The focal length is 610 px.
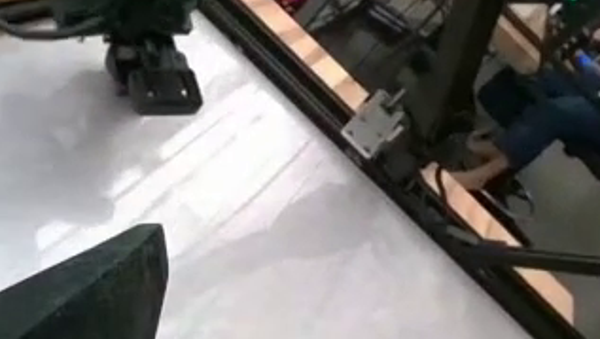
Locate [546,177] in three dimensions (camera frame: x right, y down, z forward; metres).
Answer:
(1.577, 0.048, 3.846)

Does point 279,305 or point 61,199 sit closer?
point 61,199

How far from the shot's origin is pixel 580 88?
7.688 feet

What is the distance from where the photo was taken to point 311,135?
769 mm

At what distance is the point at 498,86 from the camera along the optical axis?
2.512 meters

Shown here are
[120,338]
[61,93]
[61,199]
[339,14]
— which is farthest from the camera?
[339,14]

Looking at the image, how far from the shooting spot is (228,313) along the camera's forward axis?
51.7 cm

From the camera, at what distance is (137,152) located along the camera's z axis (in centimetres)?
56.6

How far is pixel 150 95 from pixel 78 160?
0.081m

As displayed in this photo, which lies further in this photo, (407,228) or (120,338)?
(407,228)

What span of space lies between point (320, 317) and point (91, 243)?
222mm

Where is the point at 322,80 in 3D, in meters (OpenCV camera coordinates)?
(0.033, -0.126, 0.861)

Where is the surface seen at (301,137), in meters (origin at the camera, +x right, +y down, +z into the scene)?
(0.003, -0.040, 0.757)

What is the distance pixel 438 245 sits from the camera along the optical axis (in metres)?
0.795

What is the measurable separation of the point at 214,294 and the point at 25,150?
190 millimetres

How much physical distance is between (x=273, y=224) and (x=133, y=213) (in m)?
0.152

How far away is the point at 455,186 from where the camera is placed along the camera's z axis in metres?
0.939

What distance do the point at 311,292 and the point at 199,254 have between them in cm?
12.0

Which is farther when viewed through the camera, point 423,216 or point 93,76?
point 423,216

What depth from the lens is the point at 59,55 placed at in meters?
0.582

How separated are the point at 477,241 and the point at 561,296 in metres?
0.207

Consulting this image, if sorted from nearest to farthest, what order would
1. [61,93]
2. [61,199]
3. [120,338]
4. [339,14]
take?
[120,338] → [61,199] → [61,93] → [339,14]

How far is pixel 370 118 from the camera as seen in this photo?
0.855 meters
